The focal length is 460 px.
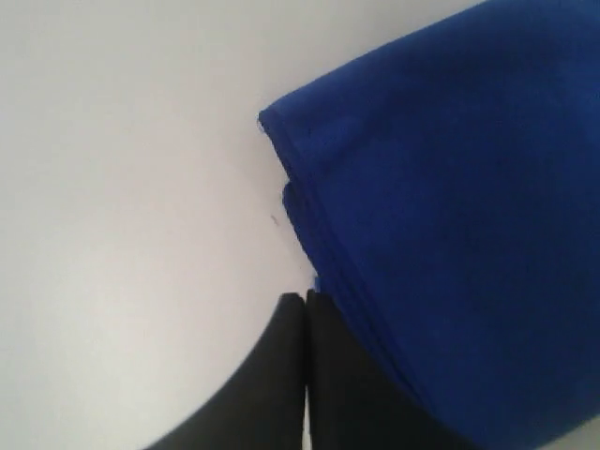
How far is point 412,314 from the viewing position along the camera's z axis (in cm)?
20.3

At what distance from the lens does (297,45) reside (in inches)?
9.30

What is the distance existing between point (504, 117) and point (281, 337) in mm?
176

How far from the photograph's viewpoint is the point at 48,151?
0.733 feet

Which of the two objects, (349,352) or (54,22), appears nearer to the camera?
(349,352)

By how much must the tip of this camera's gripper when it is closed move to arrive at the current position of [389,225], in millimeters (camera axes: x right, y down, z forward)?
(40, -22, 90)

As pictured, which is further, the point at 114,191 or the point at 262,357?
the point at 114,191

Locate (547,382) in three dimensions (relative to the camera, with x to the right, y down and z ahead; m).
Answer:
(0.107, 0.076, 0.200)

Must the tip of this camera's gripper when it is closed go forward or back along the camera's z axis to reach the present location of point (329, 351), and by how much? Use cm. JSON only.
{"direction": "back", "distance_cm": 3.3}

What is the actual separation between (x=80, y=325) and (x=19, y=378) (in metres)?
0.034

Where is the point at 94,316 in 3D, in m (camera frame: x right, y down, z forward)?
(-0.094, 0.051, 0.214)

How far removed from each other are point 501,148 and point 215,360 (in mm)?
165

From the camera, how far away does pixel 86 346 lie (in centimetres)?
21.2

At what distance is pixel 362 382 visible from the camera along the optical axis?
7.7cm

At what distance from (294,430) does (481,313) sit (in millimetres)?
161

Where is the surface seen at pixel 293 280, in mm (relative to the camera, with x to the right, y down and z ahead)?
(-2, 36, 220)

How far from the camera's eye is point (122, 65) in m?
0.231

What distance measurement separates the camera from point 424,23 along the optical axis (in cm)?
24.0

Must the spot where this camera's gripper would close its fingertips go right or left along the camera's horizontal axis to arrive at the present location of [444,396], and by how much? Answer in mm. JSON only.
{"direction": "right", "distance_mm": 60}

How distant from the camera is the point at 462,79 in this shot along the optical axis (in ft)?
0.721

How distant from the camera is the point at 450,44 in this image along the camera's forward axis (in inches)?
8.61

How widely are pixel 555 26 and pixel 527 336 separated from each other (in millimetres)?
146

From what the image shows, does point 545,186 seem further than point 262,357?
Yes

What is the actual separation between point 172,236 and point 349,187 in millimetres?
87

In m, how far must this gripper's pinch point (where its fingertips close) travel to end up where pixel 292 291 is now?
0.100
